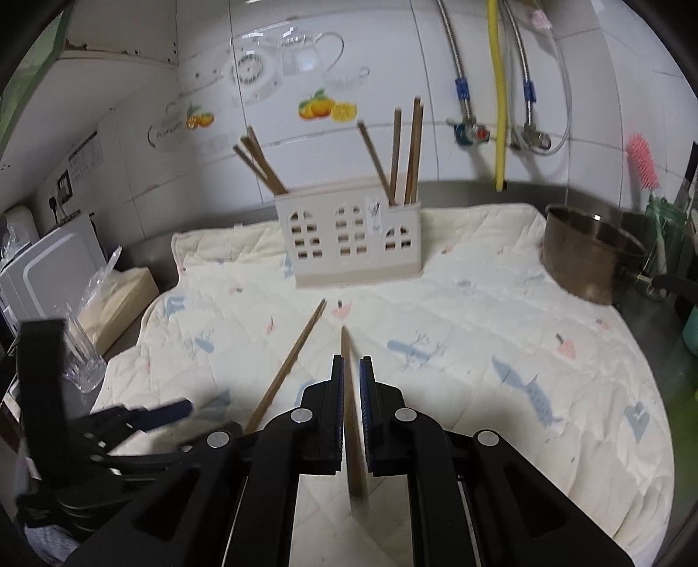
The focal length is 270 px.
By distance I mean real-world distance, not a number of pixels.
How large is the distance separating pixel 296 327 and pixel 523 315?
0.28m

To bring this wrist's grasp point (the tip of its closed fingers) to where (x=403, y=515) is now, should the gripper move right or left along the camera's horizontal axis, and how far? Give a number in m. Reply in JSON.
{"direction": "right", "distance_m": 0.036}

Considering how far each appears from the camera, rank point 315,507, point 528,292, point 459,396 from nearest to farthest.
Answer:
point 315,507, point 459,396, point 528,292

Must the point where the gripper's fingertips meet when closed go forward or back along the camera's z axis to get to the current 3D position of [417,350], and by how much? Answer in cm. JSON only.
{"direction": "forward", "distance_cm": 13.2}

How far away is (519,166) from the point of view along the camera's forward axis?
1.340ft

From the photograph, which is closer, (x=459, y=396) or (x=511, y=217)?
(x=459, y=396)

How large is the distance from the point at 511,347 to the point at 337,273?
249 millimetres

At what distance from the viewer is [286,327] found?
1.075ft

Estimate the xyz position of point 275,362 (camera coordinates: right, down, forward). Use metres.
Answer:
(-0.078, 0.071, 0.277)

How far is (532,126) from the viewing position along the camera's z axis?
0.33 m

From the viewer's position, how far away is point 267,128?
1.296 feet

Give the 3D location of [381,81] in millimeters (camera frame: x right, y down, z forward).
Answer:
(56, -367, 347)

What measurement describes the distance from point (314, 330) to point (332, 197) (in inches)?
6.51

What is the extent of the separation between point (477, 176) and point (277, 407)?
0.50 metres

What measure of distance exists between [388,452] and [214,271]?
1.636 ft

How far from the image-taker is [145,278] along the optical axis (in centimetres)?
46.3

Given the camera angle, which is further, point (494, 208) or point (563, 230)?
point (494, 208)

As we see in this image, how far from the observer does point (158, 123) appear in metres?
0.36

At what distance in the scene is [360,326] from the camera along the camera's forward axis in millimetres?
307

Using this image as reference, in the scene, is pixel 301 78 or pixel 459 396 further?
pixel 301 78

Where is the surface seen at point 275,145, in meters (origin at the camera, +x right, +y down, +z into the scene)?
(-0.130, -0.271, 0.413)

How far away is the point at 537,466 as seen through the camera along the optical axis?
131mm

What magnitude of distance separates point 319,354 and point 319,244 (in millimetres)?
157

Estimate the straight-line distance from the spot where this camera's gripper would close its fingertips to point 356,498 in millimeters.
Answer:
104

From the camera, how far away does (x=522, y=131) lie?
0.35m

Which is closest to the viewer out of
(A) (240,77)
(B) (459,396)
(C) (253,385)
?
(B) (459,396)

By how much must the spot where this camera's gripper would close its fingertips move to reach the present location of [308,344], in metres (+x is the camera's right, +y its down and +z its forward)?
(-0.045, 0.017, 0.166)
